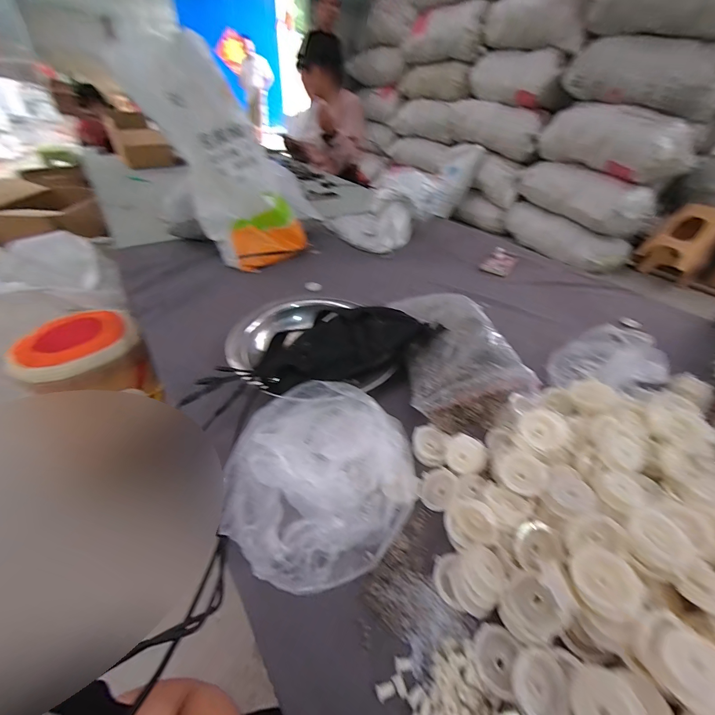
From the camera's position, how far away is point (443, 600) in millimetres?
368

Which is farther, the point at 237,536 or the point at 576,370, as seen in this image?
the point at 576,370

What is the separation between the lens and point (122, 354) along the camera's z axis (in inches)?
40.05

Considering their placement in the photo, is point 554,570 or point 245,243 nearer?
point 554,570

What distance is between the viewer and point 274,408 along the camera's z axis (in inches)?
18.40

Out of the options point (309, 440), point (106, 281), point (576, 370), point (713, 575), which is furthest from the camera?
point (106, 281)

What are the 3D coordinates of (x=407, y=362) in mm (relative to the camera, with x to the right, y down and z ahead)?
(87, 8, 590)

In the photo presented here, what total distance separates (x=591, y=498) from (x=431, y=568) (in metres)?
0.198

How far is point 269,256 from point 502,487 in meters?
0.867

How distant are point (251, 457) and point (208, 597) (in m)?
0.145

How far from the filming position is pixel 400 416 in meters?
0.596

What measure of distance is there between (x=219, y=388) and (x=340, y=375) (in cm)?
18.3

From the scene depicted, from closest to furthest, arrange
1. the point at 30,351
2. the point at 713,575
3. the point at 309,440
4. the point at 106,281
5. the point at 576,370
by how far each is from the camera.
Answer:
the point at 713,575
the point at 309,440
the point at 576,370
the point at 30,351
the point at 106,281

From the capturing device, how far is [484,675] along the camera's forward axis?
0.321m

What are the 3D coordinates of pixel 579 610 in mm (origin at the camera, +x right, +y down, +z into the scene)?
(212, 242, 324)

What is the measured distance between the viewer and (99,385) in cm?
100.1

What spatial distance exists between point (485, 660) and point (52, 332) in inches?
50.20

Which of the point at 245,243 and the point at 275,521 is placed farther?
the point at 245,243

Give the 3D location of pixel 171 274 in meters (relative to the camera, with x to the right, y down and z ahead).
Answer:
(-0.508, -0.227, 0.927)

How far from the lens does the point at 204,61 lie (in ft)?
2.407

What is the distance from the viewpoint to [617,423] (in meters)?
0.477

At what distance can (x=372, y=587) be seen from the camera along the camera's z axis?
14.47 inches

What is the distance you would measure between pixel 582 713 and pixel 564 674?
0.026m
